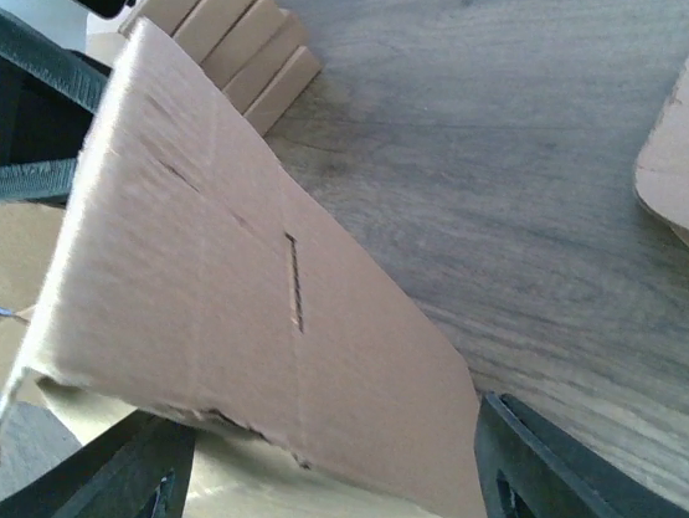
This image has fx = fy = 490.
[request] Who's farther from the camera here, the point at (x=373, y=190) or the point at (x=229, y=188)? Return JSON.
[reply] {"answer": "point at (x=373, y=190)"}
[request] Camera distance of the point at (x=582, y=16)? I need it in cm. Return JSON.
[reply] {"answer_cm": 35.0}
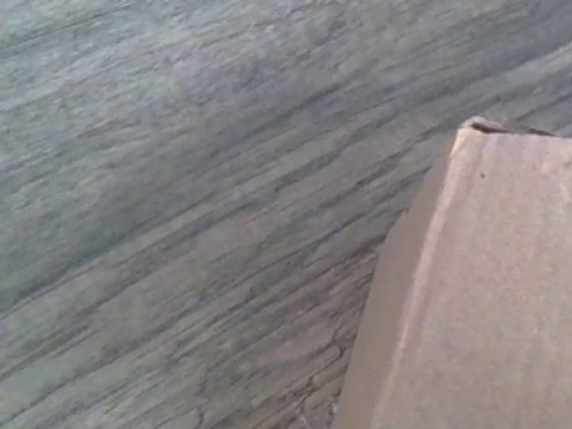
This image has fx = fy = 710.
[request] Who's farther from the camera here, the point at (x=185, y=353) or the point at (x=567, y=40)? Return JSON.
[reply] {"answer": "point at (x=567, y=40)"}
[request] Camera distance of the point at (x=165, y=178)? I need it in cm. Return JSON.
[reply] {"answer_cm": 22.0}
